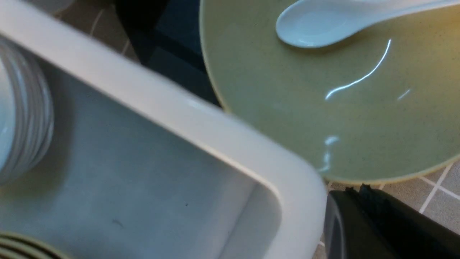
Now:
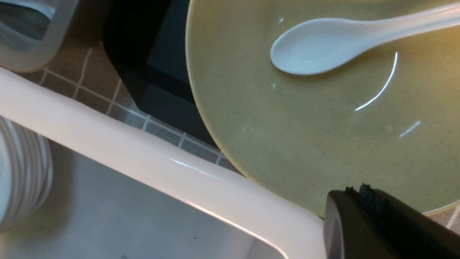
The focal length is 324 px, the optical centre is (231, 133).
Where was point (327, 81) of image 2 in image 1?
[326, 57]
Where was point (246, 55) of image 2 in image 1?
[253, 24]
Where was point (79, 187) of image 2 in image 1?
[77, 146]
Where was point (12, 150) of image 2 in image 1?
[19, 98]
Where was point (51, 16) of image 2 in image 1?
out of view
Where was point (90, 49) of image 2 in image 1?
[101, 10]
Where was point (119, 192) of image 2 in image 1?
[118, 154]
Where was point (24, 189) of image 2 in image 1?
[27, 138]
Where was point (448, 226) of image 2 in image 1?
[428, 197]
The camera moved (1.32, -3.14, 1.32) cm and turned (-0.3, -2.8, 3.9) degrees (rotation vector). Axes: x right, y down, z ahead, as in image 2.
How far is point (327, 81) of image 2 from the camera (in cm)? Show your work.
Match in image 1: (326, 57)
Lens distortion: small
Without the rotation = (326, 57) rotated by (0.3, 2.8, -3.9) degrees = (338, 47)
Shift in y = 47 - 81 = -34 px
Pixels from centre = 47 - 133 = -86 px
Depth = (focal length × move down - pixels from centre × move ahead) / shift = (324 × (-3.14) - (-86) × 1.32) / (-34) = (-1017.36 - (-113.52)) / (-34) = -903.84 / (-34) = 26.6 cm
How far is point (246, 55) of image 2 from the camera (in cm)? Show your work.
Match in image 1: (253, 24)
Lens distortion: small
Without the rotation = (253, 24) rotated by (0.3, 2.8, -3.9) degrees = (261, 20)
Shift in y = 20 - 55 = -35 px
Pixels from centre = 20 - 133 = -113 px
Depth = (focal length × move down - pixels from centre × move ahead) / shift = (324 × (-3.14) - (-113) × 1.32) / (-35) = (-1017.36 - (-149.16)) / (-35) = -868.2 / (-35) = 24.8 cm
